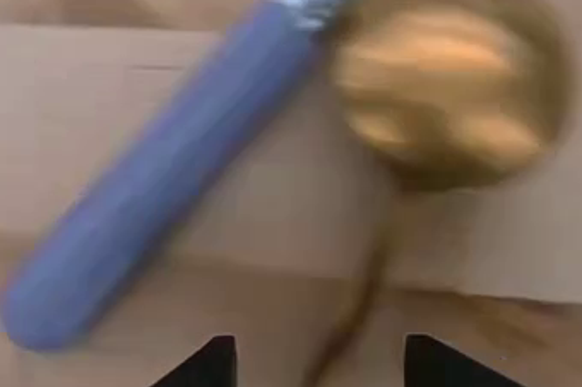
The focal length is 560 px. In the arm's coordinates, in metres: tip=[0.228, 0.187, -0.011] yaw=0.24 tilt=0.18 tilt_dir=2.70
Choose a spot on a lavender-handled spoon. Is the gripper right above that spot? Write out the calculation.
Lavender-handled spoon: pixel (161, 189)
Going straight down, the gripper lands at: (331, 341)
Error right in the image ≈ -0.032 m
Error up in the image ≈ 0.032 m
Image right, in the arm's axes = (cos(yaw), sin(yaw)) = (cos(0.24), sin(0.24)) = (0.971, 0.238)
Image up, in the arm's axes = (-sin(yaw), cos(yaw)) = (-0.238, 0.971)
Move = error right × image right + error up × image up = -0.032 × (0.971, 0.238) + 0.032 × (-0.238, 0.971) = (-0.039, 0.023) m
New position = tip + move = (0.228, 0.187) + (-0.039, 0.023) = (0.189, 0.210) m
Distance to move = √((-0.039)² + 0.023²) = 0.045 m
Lined up (within 0.02 m)? 0.045 ≥ 0.02, so no
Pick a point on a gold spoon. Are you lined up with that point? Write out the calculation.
Gold spoon: pixel (449, 67)
Going straight down, the gripper lands at: (331, 341)
Error right in the image ≈ 0.018 m
Error up in the image ≈ 0.052 m
Image right, in the arm's axes = (cos(yaw), sin(yaw)) = (cos(0.24), sin(0.24)) = (0.971, 0.238)
Image up, in the arm's axes = (-sin(yaw), cos(yaw)) = (-0.238, 0.971)
Move = error right × image right + error up × image up = 0.018 × (0.971, 0.238) + 0.052 × (-0.238, 0.971) = (0.005, 0.055) m
New position = tip + move = (0.228, 0.187) + (0.005, 0.055) = (0.233, 0.242) m
Distance to move = √(0.005² + 0.055²) = 0.055 m
Lined up (within 0.02 m)? 0.055 ≥ 0.02, so no
